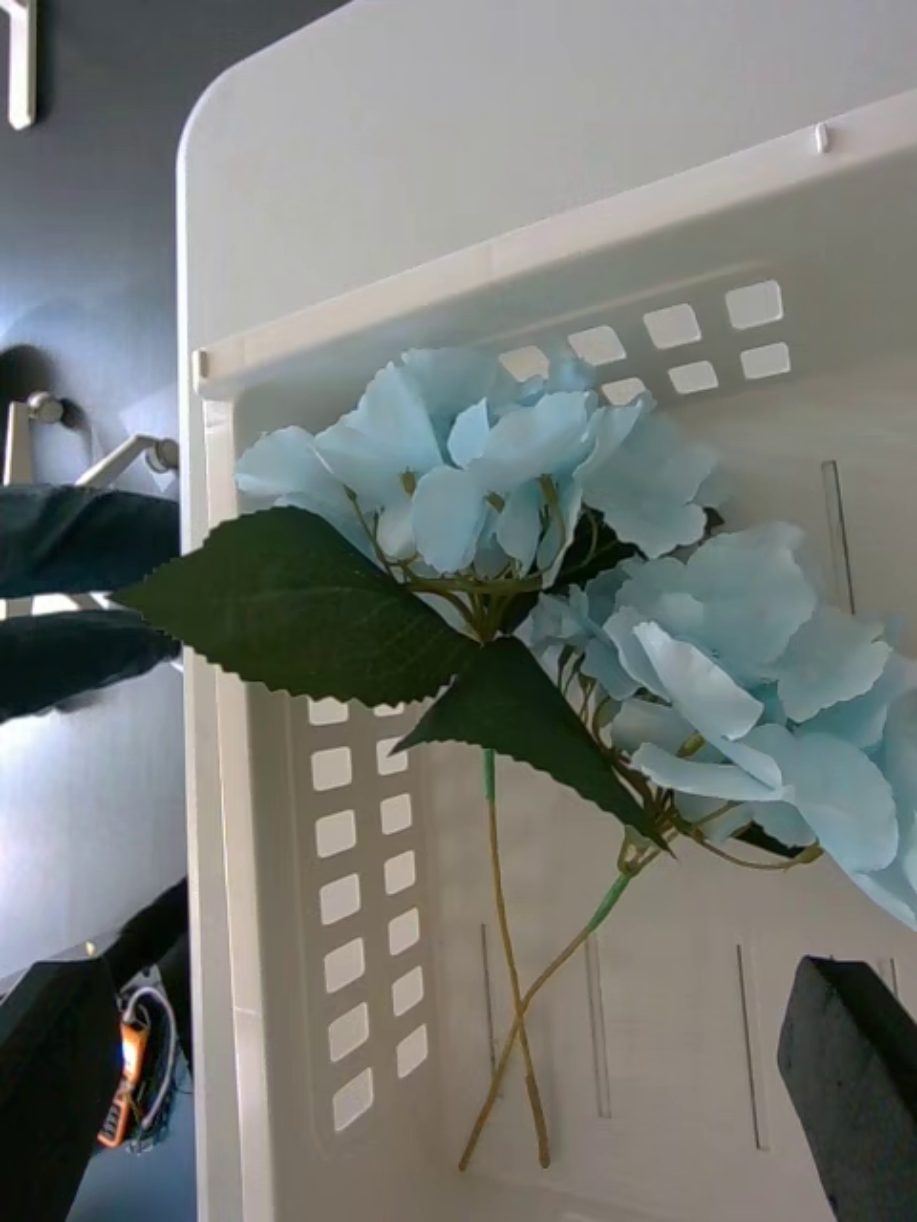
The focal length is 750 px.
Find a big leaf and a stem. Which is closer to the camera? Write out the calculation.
Big leaf: pixel (281, 600), depth: about 22.1 cm
Stem: pixel (539, 1127), depth: about 30.9 cm
Depths: 22.1 < 30.9
Answer: big leaf
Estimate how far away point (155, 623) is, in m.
0.215
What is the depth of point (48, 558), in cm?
84.0
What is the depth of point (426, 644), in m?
0.224
